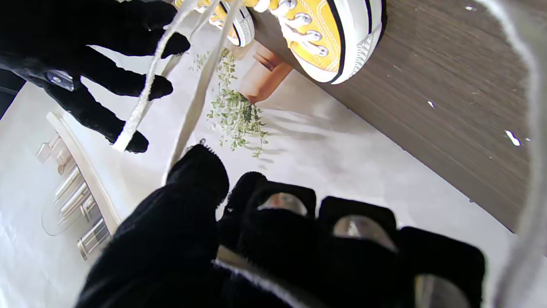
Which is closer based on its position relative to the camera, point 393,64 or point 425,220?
point 393,64

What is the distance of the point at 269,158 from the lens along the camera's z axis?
1.652 ft

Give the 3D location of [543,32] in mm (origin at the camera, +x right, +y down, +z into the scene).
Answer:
(115, -52, 117)

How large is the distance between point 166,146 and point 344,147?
0.382m

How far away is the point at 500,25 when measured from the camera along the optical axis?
129mm

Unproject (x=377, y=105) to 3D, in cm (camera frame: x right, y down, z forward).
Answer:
(13.2, -6.1, 34.5)

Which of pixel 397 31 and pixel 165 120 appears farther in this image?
pixel 165 120

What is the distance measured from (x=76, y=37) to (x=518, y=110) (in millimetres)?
296

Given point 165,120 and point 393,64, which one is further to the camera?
point 165,120

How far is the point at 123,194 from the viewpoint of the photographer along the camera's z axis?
58.2cm

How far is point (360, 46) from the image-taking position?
0.638ft

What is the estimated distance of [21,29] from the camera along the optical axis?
0.158 meters

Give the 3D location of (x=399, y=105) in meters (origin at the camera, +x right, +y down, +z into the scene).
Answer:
(0.137, -0.052, 0.295)

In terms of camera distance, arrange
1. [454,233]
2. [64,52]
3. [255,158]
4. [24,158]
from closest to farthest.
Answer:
[64,52] < [454,233] < [255,158] < [24,158]

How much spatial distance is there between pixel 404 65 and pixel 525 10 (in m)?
0.109

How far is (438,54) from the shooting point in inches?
7.13

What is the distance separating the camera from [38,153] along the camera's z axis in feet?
2.329

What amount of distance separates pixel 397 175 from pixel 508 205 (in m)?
0.136

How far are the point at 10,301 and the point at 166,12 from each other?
0.889 m

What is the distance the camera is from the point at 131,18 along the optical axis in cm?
20.1

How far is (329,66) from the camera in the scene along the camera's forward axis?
0.220 m

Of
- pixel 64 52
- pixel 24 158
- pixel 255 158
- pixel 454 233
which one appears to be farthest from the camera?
pixel 24 158

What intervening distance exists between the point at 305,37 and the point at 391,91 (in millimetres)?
129
